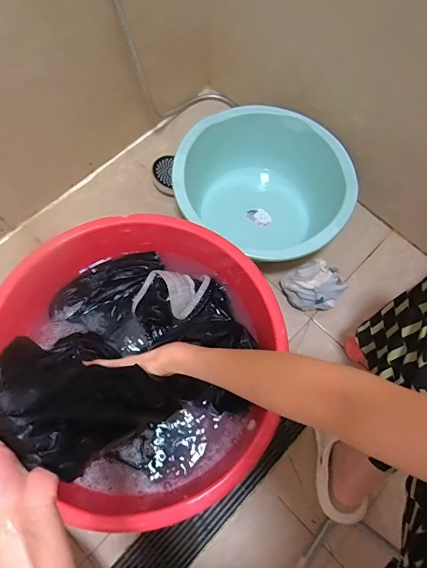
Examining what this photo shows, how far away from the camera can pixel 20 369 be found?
1.078ft

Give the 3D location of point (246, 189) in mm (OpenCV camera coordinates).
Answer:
(78, -228, 895)

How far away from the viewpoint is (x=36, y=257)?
65.6 cm

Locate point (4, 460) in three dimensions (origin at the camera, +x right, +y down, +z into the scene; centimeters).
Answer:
(-17.5, 14.7, 31.1)

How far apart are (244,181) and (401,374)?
0.560 metres

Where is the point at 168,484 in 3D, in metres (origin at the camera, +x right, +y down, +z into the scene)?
(-0.075, 0.333, 0.622)

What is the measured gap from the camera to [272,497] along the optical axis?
0.729 m

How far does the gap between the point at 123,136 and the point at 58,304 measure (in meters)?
0.472

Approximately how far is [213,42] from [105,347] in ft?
2.382

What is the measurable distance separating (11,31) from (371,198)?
79.2 cm

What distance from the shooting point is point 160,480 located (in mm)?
623

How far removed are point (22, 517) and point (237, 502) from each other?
53.4cm

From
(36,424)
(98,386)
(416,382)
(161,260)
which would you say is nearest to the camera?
(36,424)

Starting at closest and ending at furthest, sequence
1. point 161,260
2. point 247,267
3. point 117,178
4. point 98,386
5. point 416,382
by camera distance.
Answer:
point 98,386 < point 416,382 < point 247,267 < point 161,260 < point 117,178

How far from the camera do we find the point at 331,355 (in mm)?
821

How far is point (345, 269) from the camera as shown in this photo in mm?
953

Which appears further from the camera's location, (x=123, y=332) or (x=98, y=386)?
(x=123, y=332)

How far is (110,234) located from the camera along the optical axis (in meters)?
0.698

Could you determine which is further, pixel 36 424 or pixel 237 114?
pixel 237 114

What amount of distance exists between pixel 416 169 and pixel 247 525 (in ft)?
2.632

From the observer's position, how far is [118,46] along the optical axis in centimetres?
73.9

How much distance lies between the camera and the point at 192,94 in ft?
3.381
